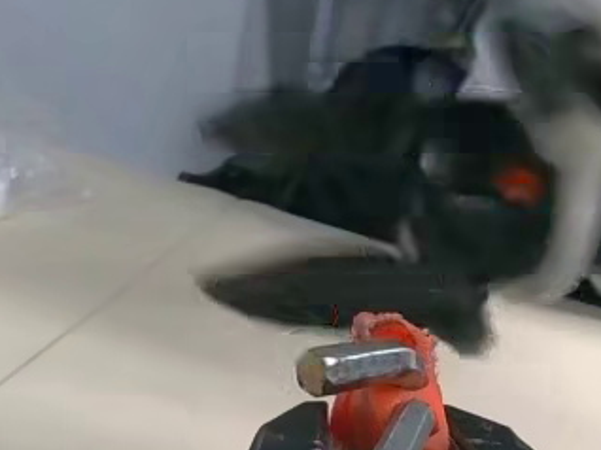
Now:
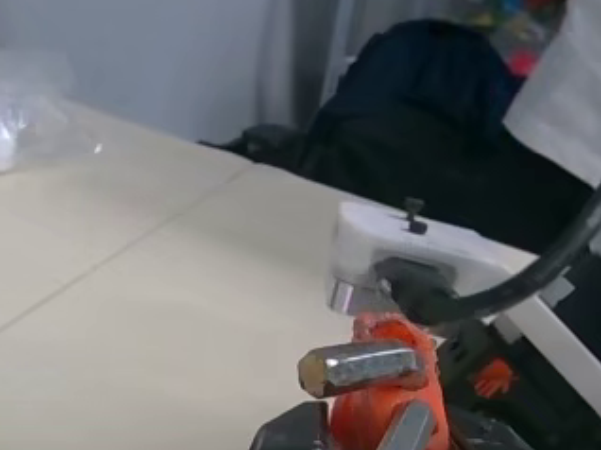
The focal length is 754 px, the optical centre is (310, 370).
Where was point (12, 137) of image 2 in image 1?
[4, 185]
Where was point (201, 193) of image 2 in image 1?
[187, 232]
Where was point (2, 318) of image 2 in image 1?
[5, 367]
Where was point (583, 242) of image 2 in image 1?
moved
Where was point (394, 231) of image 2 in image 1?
moved
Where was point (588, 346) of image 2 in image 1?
moved
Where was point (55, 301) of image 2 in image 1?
[54, 348]
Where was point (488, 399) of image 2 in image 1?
hidden
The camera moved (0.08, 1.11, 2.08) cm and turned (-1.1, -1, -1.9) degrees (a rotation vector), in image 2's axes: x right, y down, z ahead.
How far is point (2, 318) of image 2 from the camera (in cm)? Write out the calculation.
Same point in image 1: (5, 367)
Lens distortion: small
Without the rotation = (5, 367) rotated by (1.1, 1, 1.9) degrees = (21, 343)
Disparity in y = 343 - 318 = 25 px
Pixels from centre = 343 - 370 = -27 px
Depth = (focal length × move down - pixels from centre × move ahead) / disparity = (754 × 1.11 - (-27) × 2.08) / 25 = (836.94 - (-56.16)) / 25 = 893.1 / 25 = 35.7 cm
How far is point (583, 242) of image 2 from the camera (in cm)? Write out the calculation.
Same point in image 1: it moved, so can't triangulate
Depth ≈ 17.0 cm
